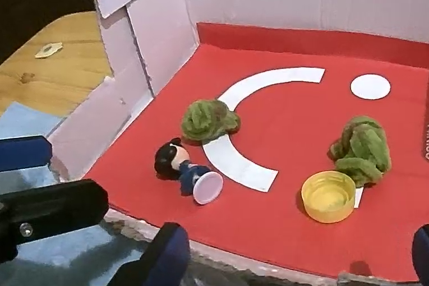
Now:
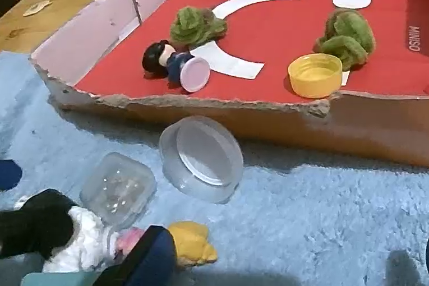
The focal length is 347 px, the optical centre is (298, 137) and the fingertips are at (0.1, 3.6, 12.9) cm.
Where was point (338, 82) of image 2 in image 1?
[351, 206]
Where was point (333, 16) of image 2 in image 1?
[350, 128]
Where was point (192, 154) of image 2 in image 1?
[205, 280]
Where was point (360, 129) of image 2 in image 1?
out of view
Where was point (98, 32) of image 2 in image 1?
[109, 114]
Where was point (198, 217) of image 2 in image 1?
out of view
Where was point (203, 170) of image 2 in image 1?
out of view
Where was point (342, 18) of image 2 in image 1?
[359, 135]
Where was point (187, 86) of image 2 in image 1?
[199, 199]
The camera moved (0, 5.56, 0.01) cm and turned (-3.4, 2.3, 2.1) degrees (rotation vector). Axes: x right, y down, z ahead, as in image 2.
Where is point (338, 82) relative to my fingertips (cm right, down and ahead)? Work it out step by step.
In image 1: (351, 206)
Lens distortion: small
With the camera's turn undone = (351, 206) rotated by (3.4, -2.3, -2.1) degrees = (338, 183)
Shift in y = 183 − 82 = 101 px
Pixels from centre = 183 − 137 = 46 px
Depth = (focal length × move down − pixels from centre × move ahead) / shift = (347 × 5.56 − 46 × 0.01) / 101 = (1929.32 − 0.46) / 101 = 1928.86 / 101 = 19.1 cm
Right of the camera = (x − centre x) × depth / focal length = (338 − 298) × 19.1 / 347 = 2.2 cm
Down from the camera = (y − centre y) × depth / focal length = (82 − 137) × 19.1 / 347 = -3.0 cm
Offset = (right, down, depth) − fingertips = (2.2, -3.0, 19.1) − (0.1, 3.6, 12.9) = (2.1, -6.6, 6.2) cm
Between the fingers? no
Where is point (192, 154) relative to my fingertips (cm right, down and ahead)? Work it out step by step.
In image 1: (205, 280)
Lens distortion: too large to triangulate
Depth ≈ 15.8 cm
Right of the camera ≈ -5.0 cm
Down from the camera ≈ 0.8 cm
Offset = (right, down, depth) − fingertips = (-5.0, 0.8, 15.8) − (0.1, 3.6, 12.9) = (-5.1, -2.8, 2.9) cm
Between the fingers? no
